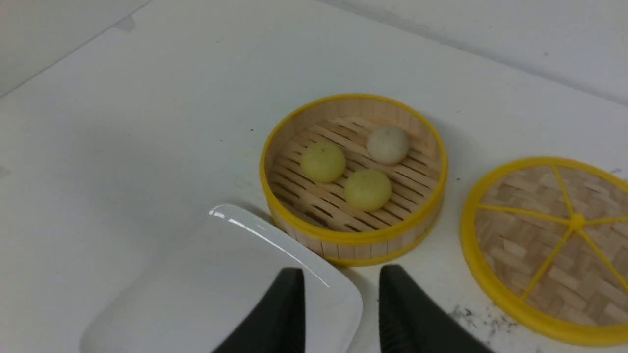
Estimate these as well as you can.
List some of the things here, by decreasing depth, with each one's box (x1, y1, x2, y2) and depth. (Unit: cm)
- beige dumpling: [367, 126, 410, 165]; 53.9 cm
- beige dumpling: [300, 140, 346, 183]; 53.4 cm
- bamboo steamer basket: [260, 94, 447, 266]; 52.4 cm
- white cutting board: [81, 204, 363, 353]; 50.2 cm
- beige dumpling: [344, 169, 392, 212]; 50.0 cm
- woven bamboo steamer lid: [461, 157, 628, 346]; 47.0 cm

